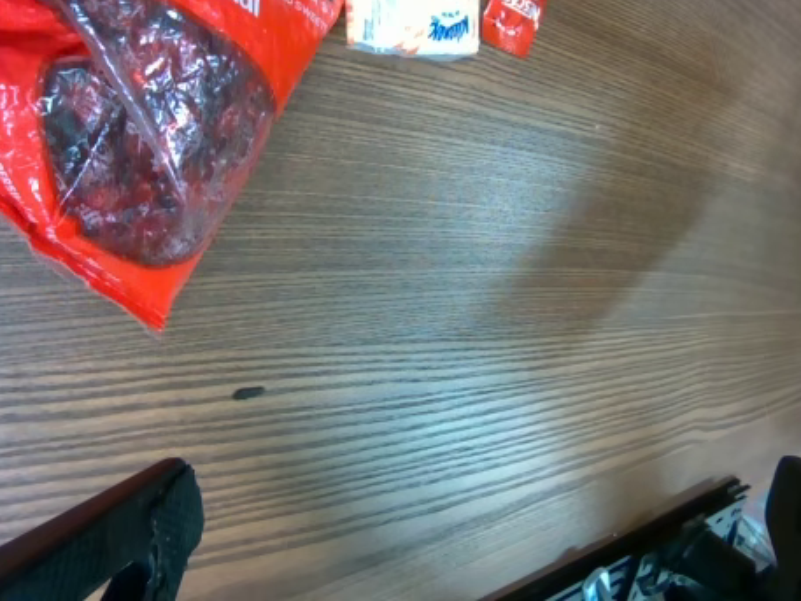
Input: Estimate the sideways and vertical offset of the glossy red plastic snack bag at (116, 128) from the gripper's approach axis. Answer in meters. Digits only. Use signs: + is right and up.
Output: [-0.095, 0.045]
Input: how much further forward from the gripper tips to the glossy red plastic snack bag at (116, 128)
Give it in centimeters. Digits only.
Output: 7.9
